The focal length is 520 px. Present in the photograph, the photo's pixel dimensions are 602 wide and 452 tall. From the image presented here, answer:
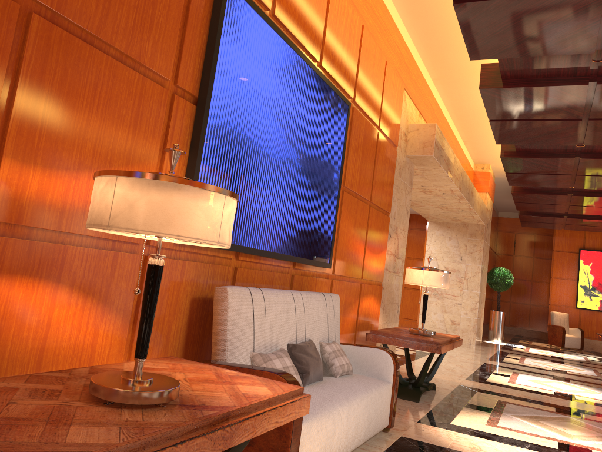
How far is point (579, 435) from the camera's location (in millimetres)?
4468

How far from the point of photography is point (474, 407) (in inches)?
199

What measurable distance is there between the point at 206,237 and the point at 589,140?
6.81m

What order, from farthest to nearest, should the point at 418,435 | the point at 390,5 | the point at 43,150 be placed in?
the point at 390,5 → the point at 418,435 → the point at 43,150

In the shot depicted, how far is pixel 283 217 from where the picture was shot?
11.7 feet

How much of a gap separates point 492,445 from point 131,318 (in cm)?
286

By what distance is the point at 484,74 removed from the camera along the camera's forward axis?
5659mm

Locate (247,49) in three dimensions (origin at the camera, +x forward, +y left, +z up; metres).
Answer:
(3.03, 0.31, 0.90)

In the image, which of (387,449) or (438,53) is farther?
(438,53)

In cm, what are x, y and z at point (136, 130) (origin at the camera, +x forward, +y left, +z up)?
(235, 74, 33)

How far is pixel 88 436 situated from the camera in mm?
1228

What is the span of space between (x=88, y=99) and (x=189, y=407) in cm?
127

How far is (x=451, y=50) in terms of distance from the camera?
22.4 feet

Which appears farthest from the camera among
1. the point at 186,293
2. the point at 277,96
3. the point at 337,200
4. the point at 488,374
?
the point at 488,374

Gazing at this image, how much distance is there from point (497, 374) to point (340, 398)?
5.49 metres

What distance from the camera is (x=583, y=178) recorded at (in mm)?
8865

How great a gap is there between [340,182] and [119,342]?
8.37 ft

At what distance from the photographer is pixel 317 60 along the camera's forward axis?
4.03 meters

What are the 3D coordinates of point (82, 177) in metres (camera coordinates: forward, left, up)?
(2.09, 0.88, 0.11)

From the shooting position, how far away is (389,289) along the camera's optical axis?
21.0ft

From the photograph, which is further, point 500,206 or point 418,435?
point 500,206

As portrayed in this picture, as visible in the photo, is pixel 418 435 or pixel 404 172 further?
pixel 404 172

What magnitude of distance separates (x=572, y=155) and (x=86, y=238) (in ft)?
24.8
